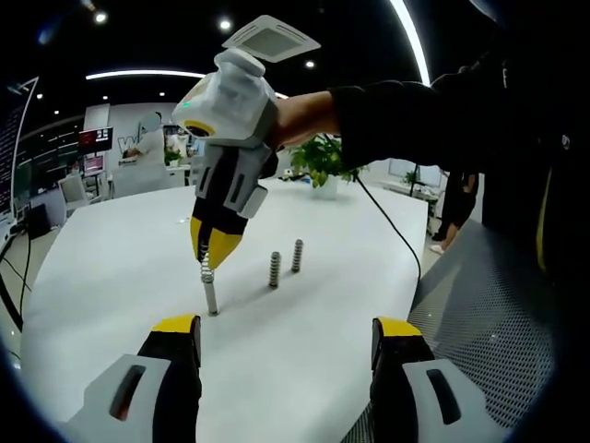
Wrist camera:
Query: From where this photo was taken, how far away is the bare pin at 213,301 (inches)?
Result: About 8.4 in
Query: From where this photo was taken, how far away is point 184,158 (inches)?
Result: About 118.3 in
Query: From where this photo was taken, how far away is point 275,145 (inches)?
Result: About 6.6 in
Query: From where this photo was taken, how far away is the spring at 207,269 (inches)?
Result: About 7.6 in
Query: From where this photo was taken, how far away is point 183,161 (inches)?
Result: About 118.3 in
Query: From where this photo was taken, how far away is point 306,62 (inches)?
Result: About 111.6 in
